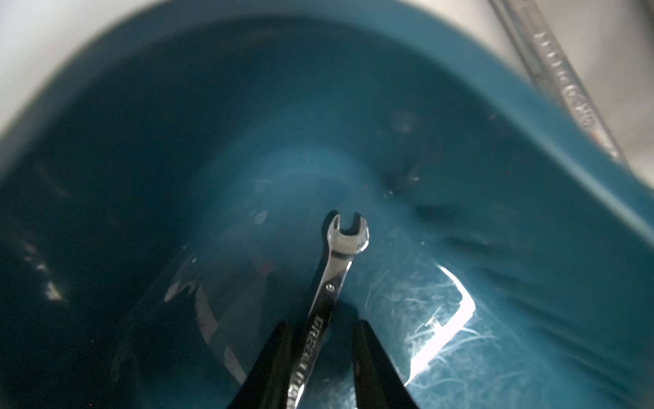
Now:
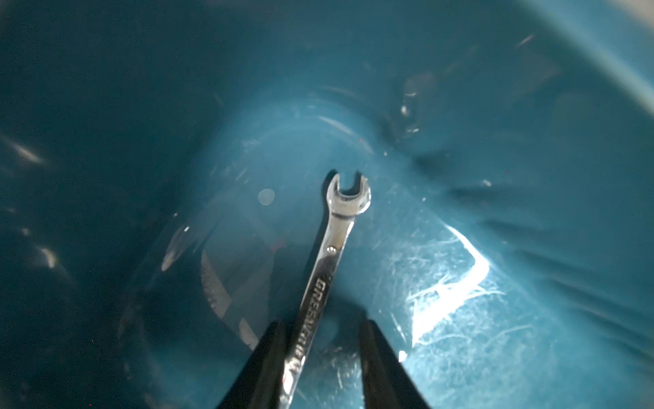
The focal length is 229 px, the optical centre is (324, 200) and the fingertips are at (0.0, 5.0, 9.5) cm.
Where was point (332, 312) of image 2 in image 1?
[328, 352]
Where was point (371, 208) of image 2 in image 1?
[371, 249]
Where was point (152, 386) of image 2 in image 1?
out of view
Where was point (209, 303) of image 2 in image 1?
[201, 332]
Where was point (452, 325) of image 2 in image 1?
[448, 369]
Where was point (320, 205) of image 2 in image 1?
[320, 242]
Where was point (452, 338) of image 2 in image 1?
[449, 383]
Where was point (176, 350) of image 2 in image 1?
[167, 384]
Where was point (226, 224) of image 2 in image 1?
[230, 256]
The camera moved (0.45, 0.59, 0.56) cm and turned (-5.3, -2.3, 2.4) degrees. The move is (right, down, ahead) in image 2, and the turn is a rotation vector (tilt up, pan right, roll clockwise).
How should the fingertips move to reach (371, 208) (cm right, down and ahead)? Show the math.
In image 1: (371, 249)
Lens distortion: small, but non-square pixels can throw off triangulation
Depth by eye ≈ 8.5 cm
Right of the camera = (x − centre x) × depth ÷ focal length = (371 − 324) × 8.5 ÷ 229 = 1.7 cm
Down from the camera = (y − centre y) × depth ÷ focal length = (208 − 200) × 8.5 ÷ 229 = 0.3 cm
From the fingertips = (right, down, depth) − fingertips = (1.7, 0.3, 8.5) − (0.0, 5.0, 9.5) = (1.7, -4.7, -1.0) cm
Between the fingers? no
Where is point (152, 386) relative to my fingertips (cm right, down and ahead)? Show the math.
In image 1: out of view, so can't triangulate
Depth by eye ≈ 9.8 cm
Right of the camera ≈ -7.4 cm
Down from the camera ≈ 7.5 cm
From the fingertips = (right, down, depth) − fingertips = (-7.4, 7.5, 9.8) − (0.0, 5.0, 9.5) = (-7.4, 2.5, 0.3) cm
Between the fingers? no
